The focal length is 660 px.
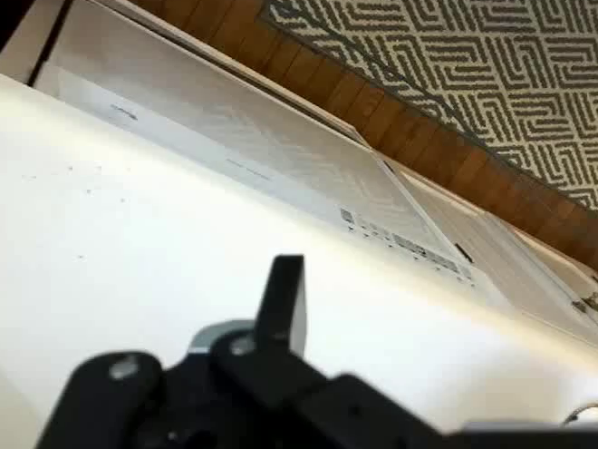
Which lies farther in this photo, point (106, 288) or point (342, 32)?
point (342, 32)

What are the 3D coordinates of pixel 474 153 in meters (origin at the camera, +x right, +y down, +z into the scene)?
(0.429, -0.173, 1.588)

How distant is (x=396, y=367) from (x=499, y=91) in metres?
1.035

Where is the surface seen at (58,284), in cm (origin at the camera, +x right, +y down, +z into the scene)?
(-19.9, 4.9, 57.7)

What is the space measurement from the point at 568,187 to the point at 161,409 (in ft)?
5.720

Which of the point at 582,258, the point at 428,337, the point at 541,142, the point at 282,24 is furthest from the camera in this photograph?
the point at 582,258

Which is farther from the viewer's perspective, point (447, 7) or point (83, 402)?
point (447, 7)

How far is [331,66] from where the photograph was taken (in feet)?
4.657

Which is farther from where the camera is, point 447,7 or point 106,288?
point 447,7

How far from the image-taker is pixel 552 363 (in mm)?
731

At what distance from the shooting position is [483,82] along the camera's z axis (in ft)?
4.955

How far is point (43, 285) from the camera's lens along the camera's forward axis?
57.5 cm

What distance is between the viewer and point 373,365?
26.58 inches

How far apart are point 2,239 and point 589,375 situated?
2.041 ft

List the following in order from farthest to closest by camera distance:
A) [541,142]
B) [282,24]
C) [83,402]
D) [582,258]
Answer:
1. [582,258]
2. [541,142]
3. [282,24]
4. [83,402]

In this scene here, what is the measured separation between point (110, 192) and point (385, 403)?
0.490 meters

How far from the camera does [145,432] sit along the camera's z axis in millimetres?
105

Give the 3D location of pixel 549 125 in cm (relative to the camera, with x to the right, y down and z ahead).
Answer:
(62.4, -24.6, 159.9)

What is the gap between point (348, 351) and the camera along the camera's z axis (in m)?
0.662

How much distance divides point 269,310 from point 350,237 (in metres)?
0.517

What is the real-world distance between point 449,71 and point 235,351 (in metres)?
1.460

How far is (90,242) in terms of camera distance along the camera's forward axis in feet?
1.860

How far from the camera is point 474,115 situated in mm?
1543
